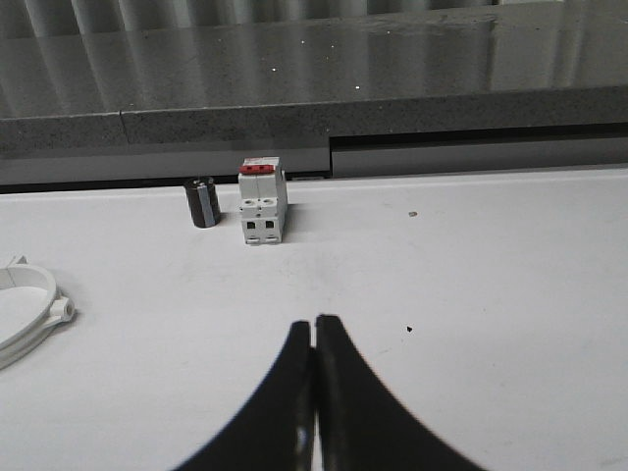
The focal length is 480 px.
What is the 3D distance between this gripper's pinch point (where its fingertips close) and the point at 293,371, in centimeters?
3.0

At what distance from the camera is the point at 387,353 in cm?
33.1

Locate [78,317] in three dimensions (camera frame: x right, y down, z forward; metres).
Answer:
(-0.187, 0.075, 0.392)

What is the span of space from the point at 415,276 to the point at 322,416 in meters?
0.323

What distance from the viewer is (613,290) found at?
0.369 m

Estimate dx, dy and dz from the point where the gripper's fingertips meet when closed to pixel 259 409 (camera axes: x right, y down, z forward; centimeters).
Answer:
(-1.1, -0.3, -4.0)

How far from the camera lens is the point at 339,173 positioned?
0.580m

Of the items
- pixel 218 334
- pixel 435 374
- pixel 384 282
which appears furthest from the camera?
pixel 384 282

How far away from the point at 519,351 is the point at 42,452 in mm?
304

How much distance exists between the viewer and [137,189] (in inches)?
22.99

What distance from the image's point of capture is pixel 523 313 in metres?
0.355

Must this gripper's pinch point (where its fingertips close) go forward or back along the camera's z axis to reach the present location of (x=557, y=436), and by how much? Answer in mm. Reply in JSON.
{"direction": "forward", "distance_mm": 154}

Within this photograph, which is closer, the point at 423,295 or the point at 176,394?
the point at 176,394

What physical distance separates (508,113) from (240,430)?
506mm

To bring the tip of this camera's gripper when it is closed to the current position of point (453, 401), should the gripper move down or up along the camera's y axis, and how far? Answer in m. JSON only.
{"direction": "down", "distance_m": 0.076}

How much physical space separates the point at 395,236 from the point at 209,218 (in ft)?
0.615

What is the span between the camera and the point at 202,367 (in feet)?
1.098

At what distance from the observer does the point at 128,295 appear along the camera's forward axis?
0.411m

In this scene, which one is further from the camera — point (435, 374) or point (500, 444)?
point (435, 374)

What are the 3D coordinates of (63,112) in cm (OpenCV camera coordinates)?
(-28.3, -12.8, 55.7)

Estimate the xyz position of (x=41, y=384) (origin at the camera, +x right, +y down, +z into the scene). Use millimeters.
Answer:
(-184, 110, 334)

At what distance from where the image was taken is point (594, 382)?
299mm

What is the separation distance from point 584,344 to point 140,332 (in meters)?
0.316

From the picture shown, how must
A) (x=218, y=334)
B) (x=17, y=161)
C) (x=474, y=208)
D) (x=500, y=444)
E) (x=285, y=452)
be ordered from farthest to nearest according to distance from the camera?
(x=17, y=161) > (x=474, y=208) > (x=218, y=334) > (x=500, y=444) > (x=285, y=452)

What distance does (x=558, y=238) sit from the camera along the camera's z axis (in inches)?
17.03

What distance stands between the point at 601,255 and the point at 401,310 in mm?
183

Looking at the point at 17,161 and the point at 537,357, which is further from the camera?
the point at 17,161
